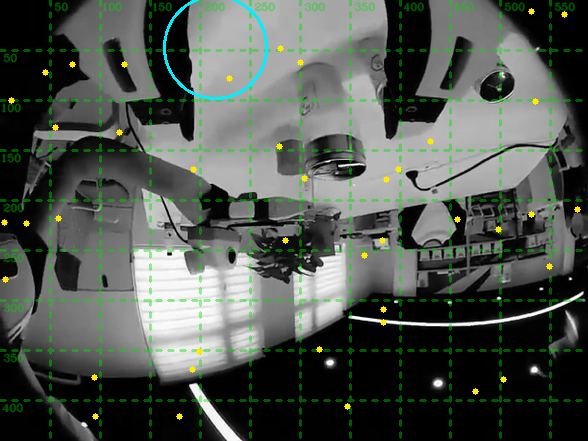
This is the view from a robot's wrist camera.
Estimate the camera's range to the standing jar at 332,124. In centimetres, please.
14.0
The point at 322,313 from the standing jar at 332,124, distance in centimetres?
399.7
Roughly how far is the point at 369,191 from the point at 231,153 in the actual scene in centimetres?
52.0
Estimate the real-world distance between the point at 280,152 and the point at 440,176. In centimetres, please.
53.1
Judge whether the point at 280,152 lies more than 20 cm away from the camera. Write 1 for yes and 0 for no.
1
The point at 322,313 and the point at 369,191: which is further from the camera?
point at 322,313
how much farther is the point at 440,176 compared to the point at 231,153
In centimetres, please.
10.5
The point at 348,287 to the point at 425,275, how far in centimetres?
209.0
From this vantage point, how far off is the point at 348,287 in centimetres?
427.8
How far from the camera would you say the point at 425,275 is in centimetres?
385.4
